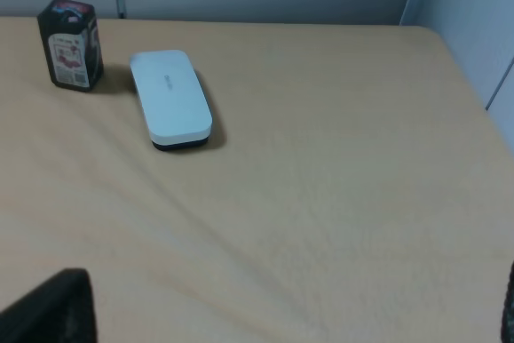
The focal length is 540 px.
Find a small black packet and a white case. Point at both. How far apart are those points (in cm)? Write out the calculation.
Small black packet: pixel (72, 44), depth: about 51.9 cm
White case: pixel (170, 97), depth: about 52.9 cm
Difference across the image: about 10.3 cm
Depth difference = 52.9 - 51.9 = 1.0 cm
Total distance = sqrt(difference across the image^2 + depth difference^2) = sqrt(10.3^2 + 1.0^2) = 10.3 cm
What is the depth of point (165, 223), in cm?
45.9
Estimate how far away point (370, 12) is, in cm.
75.4
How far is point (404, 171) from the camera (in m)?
0.540
